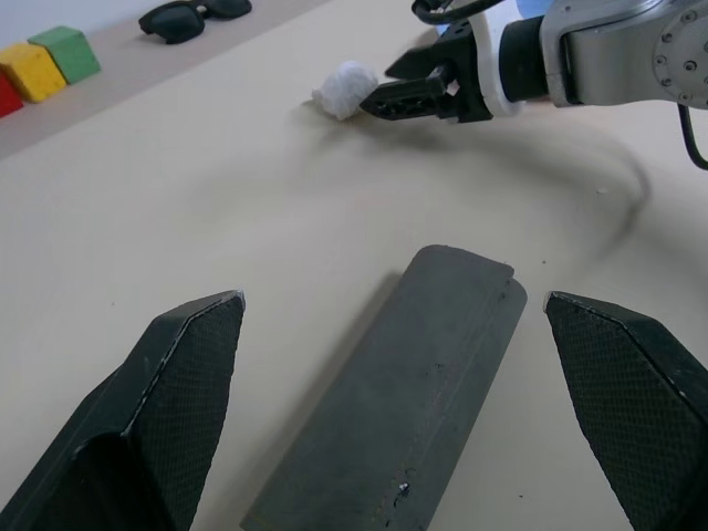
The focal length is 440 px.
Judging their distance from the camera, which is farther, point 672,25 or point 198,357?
point 672,25

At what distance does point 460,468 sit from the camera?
182 millimetres

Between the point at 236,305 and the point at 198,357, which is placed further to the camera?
the point at 236,305

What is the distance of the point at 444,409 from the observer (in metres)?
0.172

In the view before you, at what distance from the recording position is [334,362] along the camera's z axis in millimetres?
215

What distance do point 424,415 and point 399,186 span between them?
0.569ft

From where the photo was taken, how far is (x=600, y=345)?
0.267 ft

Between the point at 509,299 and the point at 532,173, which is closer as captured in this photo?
the point at 509,299

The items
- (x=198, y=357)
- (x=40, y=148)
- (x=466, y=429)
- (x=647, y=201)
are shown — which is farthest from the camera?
(x=40, y=148)

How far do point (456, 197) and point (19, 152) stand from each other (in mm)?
360

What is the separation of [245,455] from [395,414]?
0.072m

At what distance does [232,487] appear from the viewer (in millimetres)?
181

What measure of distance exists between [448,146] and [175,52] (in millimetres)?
339

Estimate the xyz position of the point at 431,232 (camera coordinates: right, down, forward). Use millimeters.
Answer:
(48, -21, 269)

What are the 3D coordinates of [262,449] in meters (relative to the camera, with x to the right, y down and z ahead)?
(-0.040, 0.080, 0.190)

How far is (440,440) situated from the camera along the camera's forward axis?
0.549 ft

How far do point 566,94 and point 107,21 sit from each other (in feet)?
1.799

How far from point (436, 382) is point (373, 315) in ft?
0.209

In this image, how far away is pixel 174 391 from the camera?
68 millimetres

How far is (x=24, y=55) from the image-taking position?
1.325ft

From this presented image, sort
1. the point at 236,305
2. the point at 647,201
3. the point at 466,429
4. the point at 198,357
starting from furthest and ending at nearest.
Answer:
1. the point at 647,201
2. the point at 466,429
3. the point at 236,305
4. the point at 198,357

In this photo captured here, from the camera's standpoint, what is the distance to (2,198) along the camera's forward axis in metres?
0.318

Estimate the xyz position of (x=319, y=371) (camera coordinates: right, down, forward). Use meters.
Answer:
(-0.017, 0.051, 0.213)
